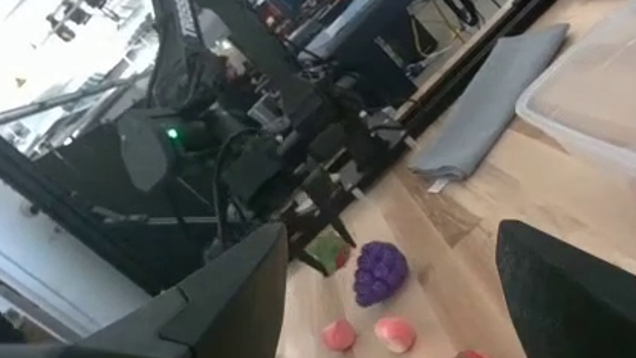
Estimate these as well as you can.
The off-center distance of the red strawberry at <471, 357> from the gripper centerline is 6.9cm right.
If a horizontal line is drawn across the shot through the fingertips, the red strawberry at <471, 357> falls below it.
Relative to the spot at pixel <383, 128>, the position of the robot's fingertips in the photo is lower.
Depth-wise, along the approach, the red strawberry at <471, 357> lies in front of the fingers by 15.5cm.
